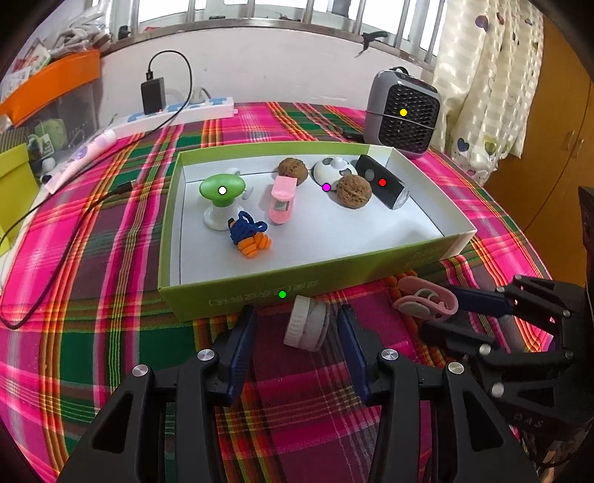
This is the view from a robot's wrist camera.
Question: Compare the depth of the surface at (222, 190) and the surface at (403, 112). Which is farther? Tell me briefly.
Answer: The more distant is the surface at (403, 112).

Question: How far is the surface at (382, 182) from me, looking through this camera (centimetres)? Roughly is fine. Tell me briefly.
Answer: Roughly 21 centimeters from the viewpoint.

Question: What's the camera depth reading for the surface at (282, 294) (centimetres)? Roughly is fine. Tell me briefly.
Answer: About 12 centimeters.

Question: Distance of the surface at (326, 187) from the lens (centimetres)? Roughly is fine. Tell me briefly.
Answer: Estimated at 21 centimeters.

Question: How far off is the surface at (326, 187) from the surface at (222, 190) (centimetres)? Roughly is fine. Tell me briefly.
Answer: I get 11 centimeters.

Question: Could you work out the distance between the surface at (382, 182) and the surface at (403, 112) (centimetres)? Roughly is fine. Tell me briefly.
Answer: Somewhere around 14 centimeters.

